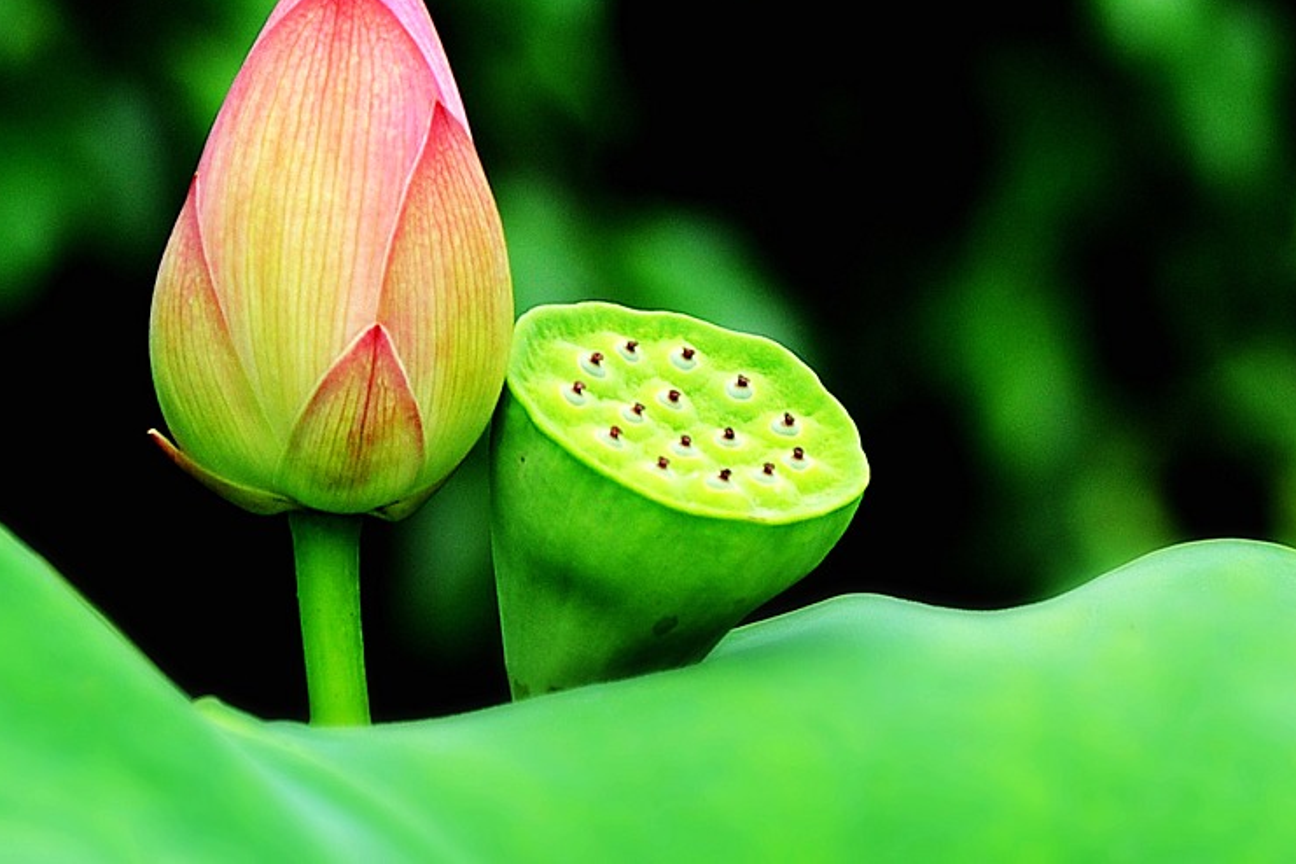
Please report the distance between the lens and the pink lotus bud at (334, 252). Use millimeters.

approx. 538 mm

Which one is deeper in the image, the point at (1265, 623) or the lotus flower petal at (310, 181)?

the point at (1265, 623)

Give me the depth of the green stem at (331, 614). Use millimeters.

approx. 573 mm

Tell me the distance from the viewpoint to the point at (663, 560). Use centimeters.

approx. 55.5 cm

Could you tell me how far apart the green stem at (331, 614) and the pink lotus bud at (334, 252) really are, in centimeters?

approx. 7.7 cm

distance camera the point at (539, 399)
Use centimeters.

approx. 57.3 cm

